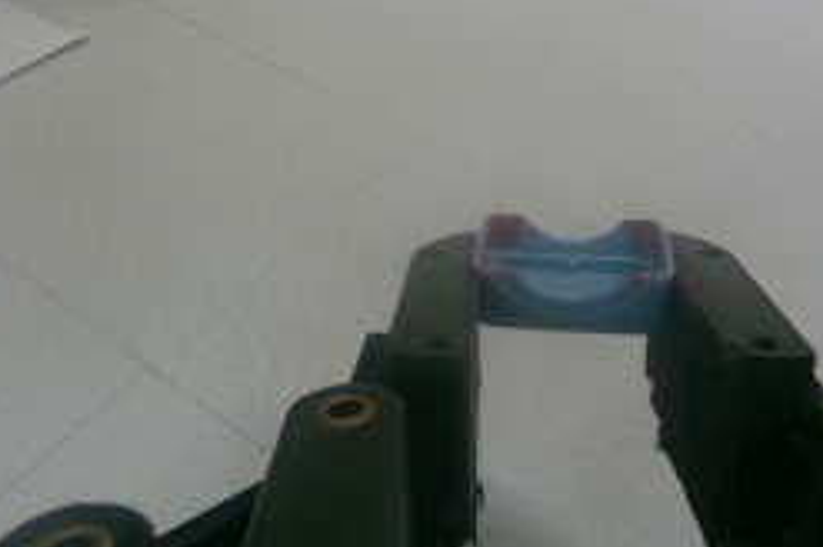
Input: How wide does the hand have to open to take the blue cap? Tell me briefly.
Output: Side to side, the width of the blue cap is about 10 mm.
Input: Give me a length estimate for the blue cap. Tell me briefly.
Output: End to end, the blue cap spans about 22 mm.
